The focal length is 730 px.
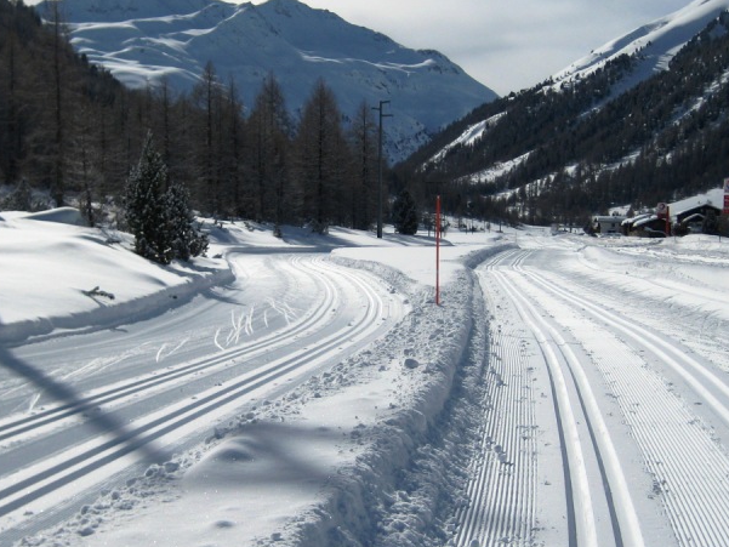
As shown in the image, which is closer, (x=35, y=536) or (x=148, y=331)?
(x=35, y=536)

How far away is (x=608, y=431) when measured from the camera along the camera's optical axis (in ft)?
24.8

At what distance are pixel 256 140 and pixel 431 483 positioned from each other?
57172 mm

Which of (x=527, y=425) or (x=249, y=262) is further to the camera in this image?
(x=249, y=262)

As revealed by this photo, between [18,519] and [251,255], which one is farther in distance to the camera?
[251,255]

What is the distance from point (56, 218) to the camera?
28.9 meters

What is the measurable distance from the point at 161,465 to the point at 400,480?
194 centimetres

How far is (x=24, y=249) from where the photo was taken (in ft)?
54.0

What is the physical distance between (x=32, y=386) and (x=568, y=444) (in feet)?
19.5

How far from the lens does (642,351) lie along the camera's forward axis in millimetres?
12305

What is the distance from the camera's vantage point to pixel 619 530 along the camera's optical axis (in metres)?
5.05

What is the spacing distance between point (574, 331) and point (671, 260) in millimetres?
16464

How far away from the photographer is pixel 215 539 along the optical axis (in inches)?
165

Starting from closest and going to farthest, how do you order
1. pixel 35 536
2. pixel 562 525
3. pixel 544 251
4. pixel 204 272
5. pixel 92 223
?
pixel 35 536, pixel 562 525, pixel 204 272, pixel 92 223, pixel 544 251

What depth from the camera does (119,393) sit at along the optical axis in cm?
817

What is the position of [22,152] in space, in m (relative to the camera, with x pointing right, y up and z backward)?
(-28.11, 9.93, -59.06)

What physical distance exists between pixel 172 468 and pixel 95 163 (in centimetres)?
3668

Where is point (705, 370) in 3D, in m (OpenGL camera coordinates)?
(4.87, -1.42, -10.69)

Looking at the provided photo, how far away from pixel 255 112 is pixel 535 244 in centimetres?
2774

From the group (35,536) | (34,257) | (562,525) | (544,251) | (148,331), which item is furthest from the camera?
(544,251)

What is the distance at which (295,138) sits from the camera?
2629 inches

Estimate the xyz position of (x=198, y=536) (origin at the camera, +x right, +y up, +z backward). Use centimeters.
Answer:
(-101, -160, -424)

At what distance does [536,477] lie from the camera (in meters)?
6.16
